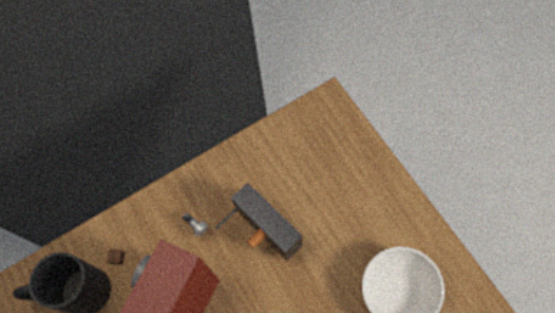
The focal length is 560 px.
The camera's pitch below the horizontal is 68°.
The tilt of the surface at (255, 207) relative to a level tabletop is 1°.
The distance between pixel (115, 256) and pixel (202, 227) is 125 millimeters.
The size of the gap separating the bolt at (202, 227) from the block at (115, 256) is 91 millimeters.
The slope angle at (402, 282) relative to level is 0°.
